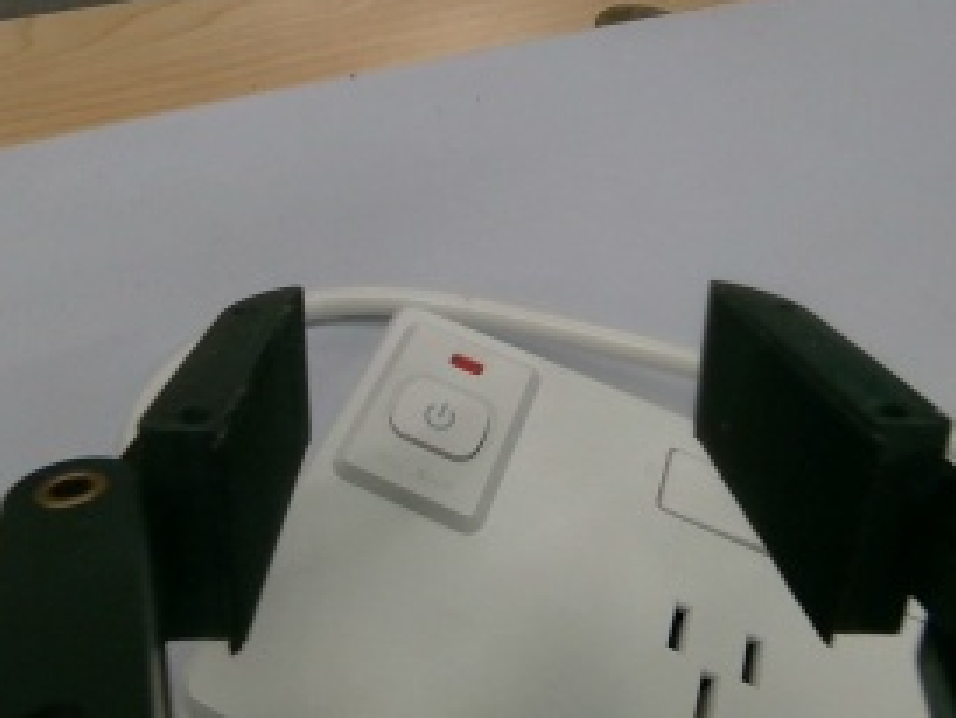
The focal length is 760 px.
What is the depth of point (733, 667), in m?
0.124
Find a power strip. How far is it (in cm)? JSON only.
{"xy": [523, 569], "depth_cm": 12.9}
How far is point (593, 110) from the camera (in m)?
0.252
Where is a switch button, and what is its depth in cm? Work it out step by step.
Position in the image: (439, 415)
Edge pixels: (396, 399), (483, 436)
Apparent size = √((483 - 396)² + (436 - 399)²) = 95 px
True size ≈ 1.8 cm
Distance from the camera = focal length × true size / apparent size = 760 × 1.8 / 95 = 14.4 cm
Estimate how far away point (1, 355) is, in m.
0.171
